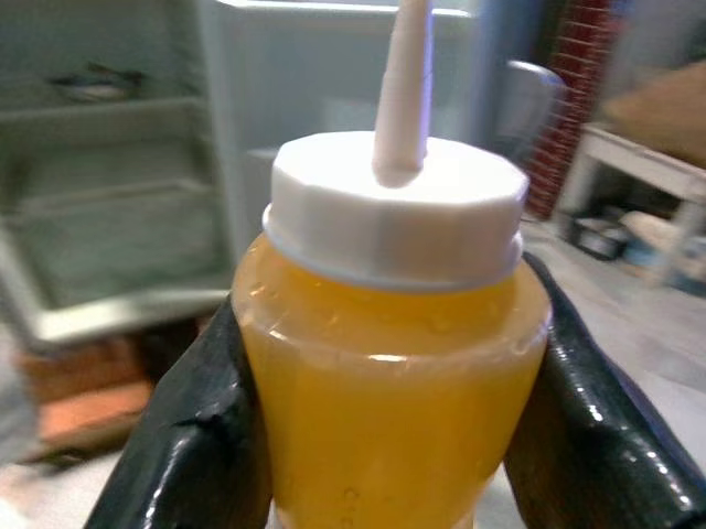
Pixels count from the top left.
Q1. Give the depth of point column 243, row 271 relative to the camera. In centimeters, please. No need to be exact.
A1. 7 cm.

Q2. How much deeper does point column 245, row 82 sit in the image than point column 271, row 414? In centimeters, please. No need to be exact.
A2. 58 cm.

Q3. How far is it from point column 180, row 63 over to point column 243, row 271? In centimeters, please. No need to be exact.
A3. 97 cm.

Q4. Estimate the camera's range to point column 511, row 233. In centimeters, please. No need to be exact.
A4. 6 cm.

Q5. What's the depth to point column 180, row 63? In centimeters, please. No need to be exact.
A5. 89 cm.

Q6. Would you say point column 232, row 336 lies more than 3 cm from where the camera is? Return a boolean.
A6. True

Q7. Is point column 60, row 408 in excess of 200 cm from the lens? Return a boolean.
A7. False

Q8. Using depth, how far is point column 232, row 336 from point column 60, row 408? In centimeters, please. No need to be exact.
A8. 109 cm.

